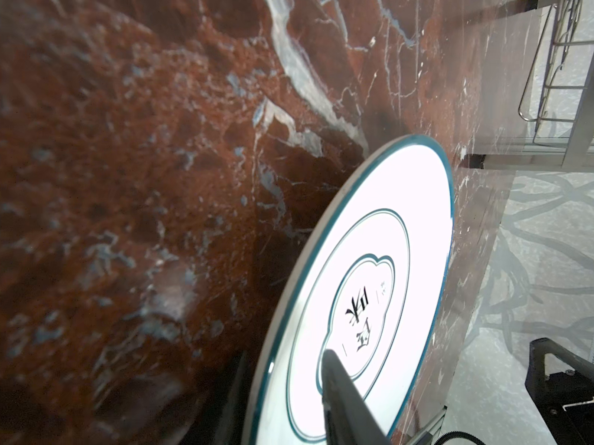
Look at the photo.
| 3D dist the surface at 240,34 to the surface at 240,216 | 5.0 centimeters |
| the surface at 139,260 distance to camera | 6.2 centimeters |
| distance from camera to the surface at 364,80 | 11.8 centimeters |
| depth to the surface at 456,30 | 18.7 centimeters |
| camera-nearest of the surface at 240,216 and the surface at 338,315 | the surface at 240,216 |
